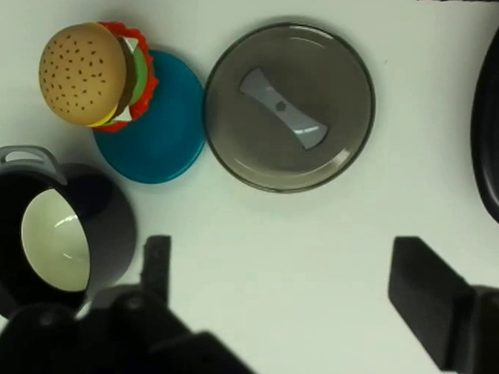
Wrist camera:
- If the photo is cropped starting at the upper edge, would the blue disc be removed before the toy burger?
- no
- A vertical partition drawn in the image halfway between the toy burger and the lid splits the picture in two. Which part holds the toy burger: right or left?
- left
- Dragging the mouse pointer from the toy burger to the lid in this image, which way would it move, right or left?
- right
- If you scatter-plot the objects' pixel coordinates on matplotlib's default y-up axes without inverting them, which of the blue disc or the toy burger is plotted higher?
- the blue disc
